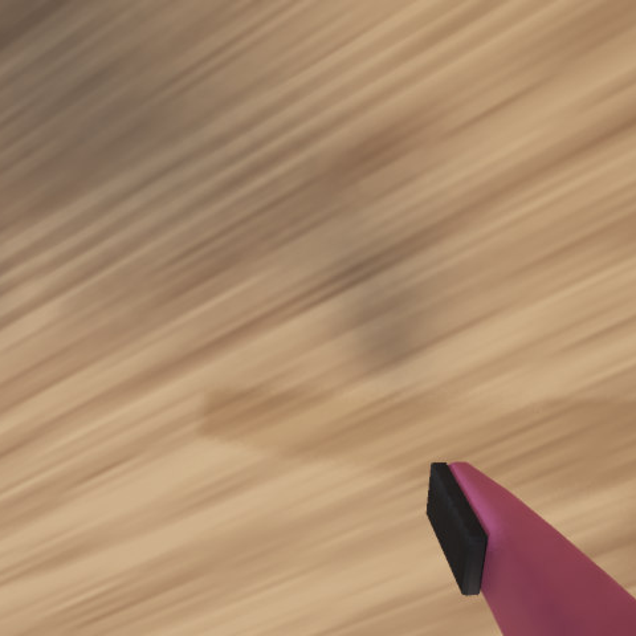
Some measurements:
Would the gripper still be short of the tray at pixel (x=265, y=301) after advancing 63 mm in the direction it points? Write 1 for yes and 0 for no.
0
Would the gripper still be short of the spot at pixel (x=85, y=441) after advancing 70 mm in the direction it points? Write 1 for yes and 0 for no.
0
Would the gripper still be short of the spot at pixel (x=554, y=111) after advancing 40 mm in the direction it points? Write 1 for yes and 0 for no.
0
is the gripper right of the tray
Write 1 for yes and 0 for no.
0
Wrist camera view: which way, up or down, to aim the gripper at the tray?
up
